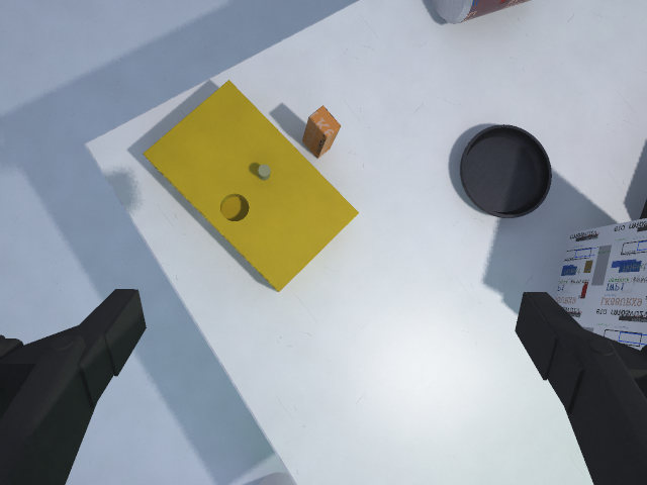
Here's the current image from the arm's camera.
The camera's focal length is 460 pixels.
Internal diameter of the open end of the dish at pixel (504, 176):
85 mm
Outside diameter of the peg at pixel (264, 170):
10 mm
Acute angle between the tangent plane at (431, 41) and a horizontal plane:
0 deg
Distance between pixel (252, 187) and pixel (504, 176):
246 mm
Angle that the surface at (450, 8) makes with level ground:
90 deg
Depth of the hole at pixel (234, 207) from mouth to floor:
13 mm
